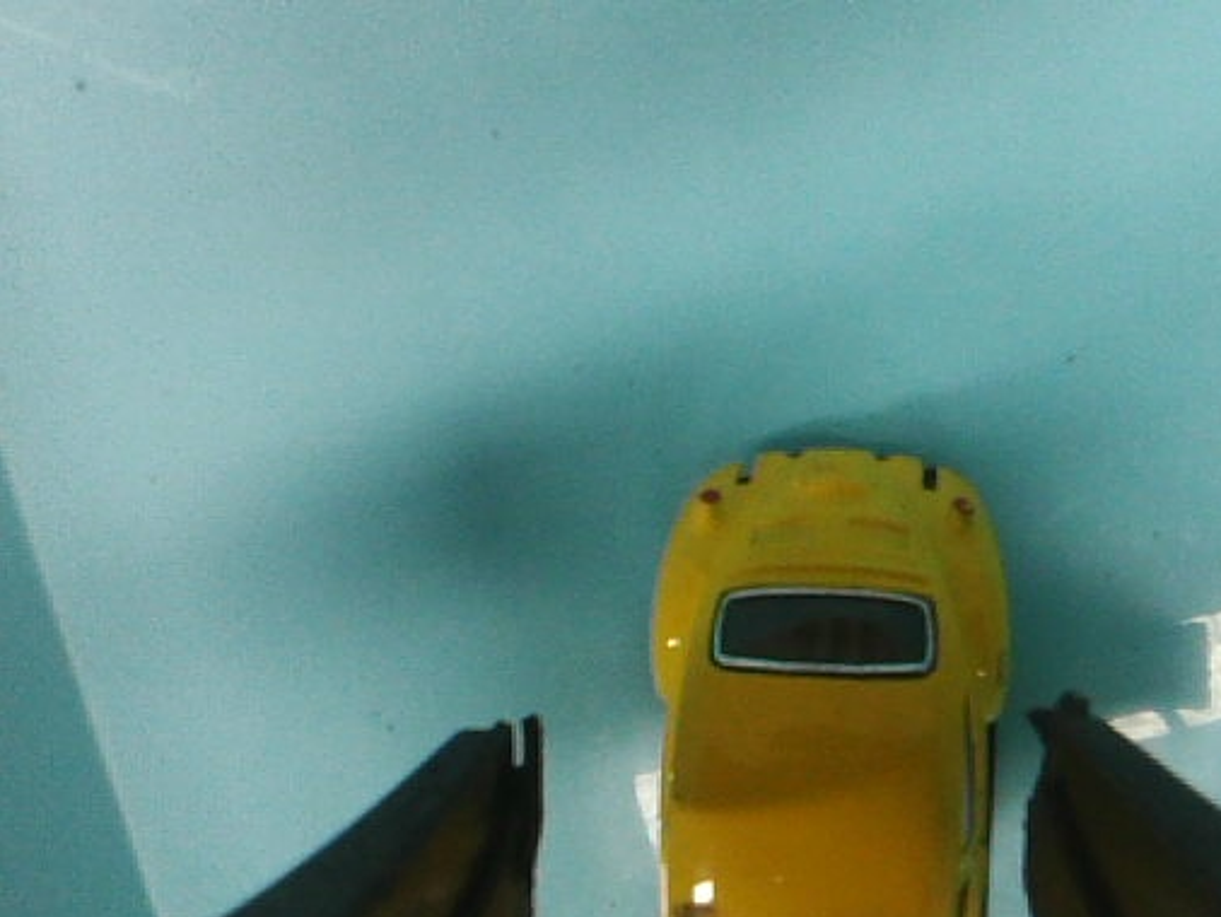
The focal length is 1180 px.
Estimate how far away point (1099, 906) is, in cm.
10.4
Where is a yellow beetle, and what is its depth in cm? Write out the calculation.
Location: (828, 602)
Opposite edges: (662, 800), (990, 808)
Apparent size = sqrt((990 - 662)**2 + (808 - 800)**2) = 328 px
Actual size ~ 3.9 cm
Depth = focal length * actual size / apparent size = 1180 * 3.9 / 328 = 14.0 cm
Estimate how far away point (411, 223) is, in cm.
17.2
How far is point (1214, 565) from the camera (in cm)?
16.6
